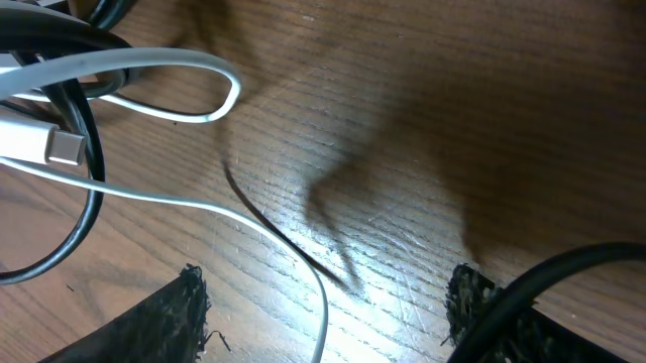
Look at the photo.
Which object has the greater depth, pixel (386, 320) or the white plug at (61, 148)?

Pixel (386, 320).

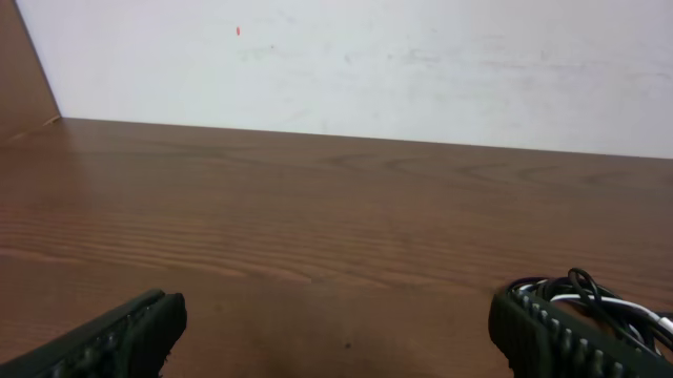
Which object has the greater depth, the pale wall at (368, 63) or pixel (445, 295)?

The pale wall at (368, 63).

